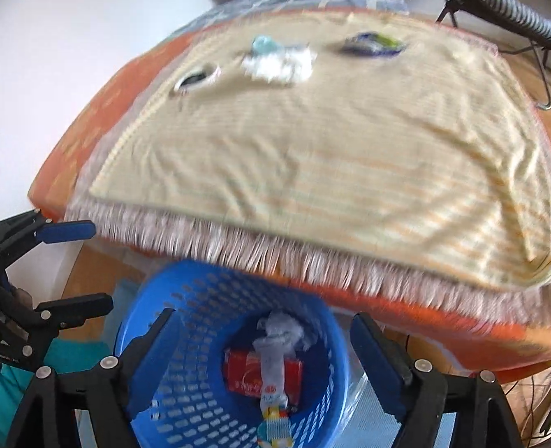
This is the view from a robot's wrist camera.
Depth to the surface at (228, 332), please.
41.7 cm

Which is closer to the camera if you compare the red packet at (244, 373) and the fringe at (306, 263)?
the fringe

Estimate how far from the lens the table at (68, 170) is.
39.4 cm

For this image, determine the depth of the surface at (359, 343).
9.6 cm

